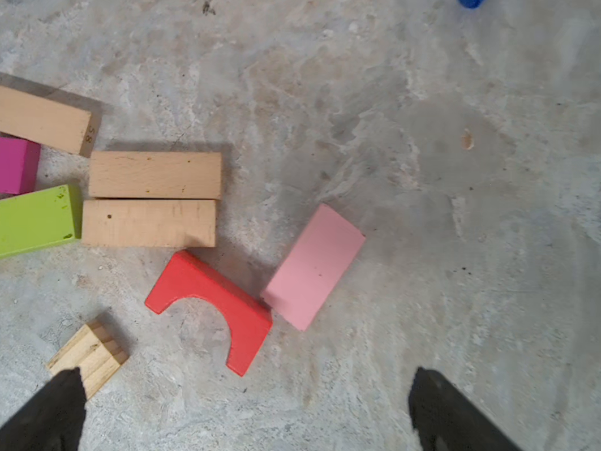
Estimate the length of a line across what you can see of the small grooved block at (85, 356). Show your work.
Actual size ≈ 3.0 cm
Opposite edges: (68, 340), (109, 379)
Size in the image = sqrt((109 - 68)^2 + (379 - 340)^2) = 57 px
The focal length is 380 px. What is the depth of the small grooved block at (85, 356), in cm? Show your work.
Distance = focal length * actual size / size in the image = 380 * 3.0 / 57 = 20.0 cm
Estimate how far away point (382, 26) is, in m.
0.237
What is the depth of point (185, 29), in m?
0.241
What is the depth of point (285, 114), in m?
0.233
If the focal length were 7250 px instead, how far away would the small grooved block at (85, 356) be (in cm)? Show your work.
Distance = focal length * actual size / size in the image = 7250 * 3.0 / 57 = 381.6 cm
